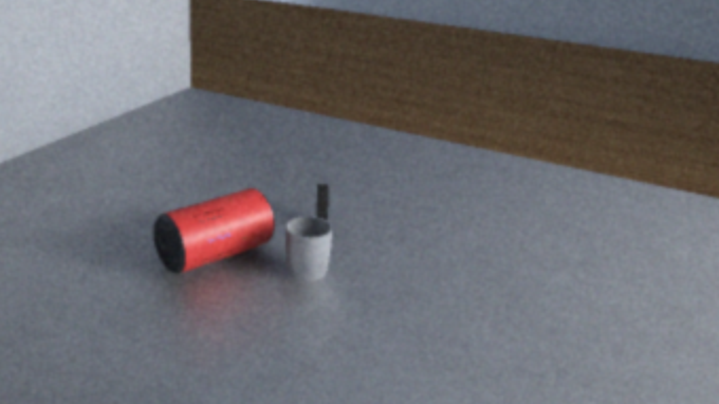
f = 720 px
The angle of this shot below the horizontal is 26 degrees.
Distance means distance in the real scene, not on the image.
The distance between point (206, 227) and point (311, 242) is 11cm.
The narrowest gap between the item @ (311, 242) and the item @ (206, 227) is 3cm.
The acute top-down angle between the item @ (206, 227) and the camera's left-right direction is 43 degrees.
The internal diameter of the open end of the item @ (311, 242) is 5cm.
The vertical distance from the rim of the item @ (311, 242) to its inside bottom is 5cm.
